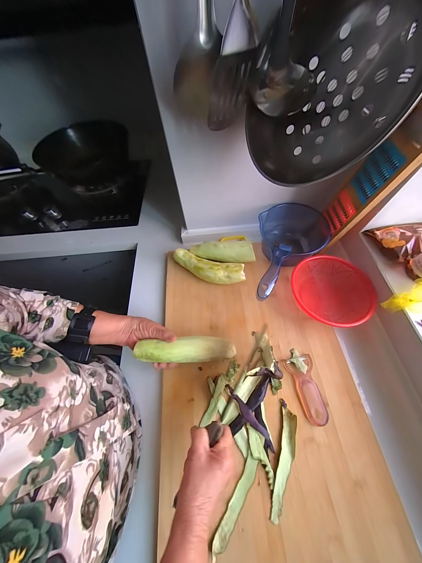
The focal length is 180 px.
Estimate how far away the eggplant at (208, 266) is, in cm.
49.0
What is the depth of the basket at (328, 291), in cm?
44.6
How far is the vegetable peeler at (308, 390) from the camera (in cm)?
37.3
